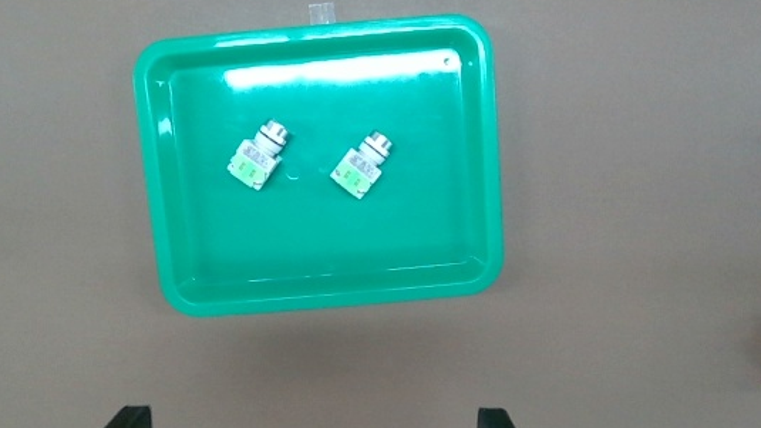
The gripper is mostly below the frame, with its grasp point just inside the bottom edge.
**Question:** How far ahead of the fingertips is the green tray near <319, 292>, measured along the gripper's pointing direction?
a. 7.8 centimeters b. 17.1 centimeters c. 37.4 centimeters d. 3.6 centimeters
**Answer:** c. 37.4 centimeters

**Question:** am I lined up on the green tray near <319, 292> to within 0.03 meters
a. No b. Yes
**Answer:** a. No

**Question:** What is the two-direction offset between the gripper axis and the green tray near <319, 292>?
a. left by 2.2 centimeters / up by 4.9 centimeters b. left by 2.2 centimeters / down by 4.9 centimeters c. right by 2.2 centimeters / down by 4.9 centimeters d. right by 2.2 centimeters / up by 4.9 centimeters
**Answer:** b. left by 2.2 centimeters / down by 4.9 centimeters

